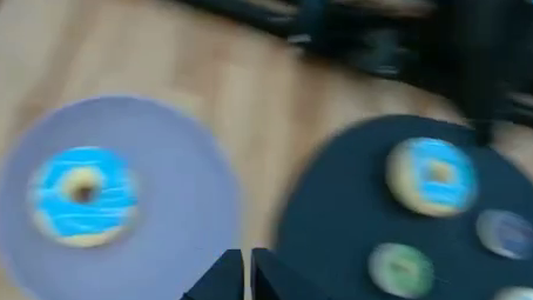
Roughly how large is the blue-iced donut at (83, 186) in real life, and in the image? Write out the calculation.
Actual size: about 7.8 cm
Opposite edges: (32, 196), (135, 196)
Size in pixels = 135 - 32 = 103 px
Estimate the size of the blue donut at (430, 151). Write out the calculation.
Actual size: about 7.1 cm
Opposite edges: (439, 140), (447, 206)
Size in pixels = sqrt((447 - 439)^2 + (206 - 140)^2) = 66 px
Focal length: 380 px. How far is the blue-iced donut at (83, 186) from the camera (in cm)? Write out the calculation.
Distance from the camera = focal length * actual size / size in pixels = 380 * 7.8 / 103 = 28.8 cm
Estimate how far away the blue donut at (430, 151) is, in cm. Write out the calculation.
Distance from the camera = focal length * actual size / size in pixels = 380 * 7.1 / 66 = 40.9 cm
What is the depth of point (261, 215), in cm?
36.0
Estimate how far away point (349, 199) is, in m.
0.39
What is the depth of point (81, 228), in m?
0.29
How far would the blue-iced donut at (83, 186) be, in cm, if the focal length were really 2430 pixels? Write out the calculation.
Distance from the camera = focal length * actual size / size in pixels = 2430 * 7.8 / 103 = 184.0 cm
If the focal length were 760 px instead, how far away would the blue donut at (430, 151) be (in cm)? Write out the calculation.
Distance from the camera = focal length * actual size / size in pixels = 760 * 7.1 / 66 = 81.8 cm
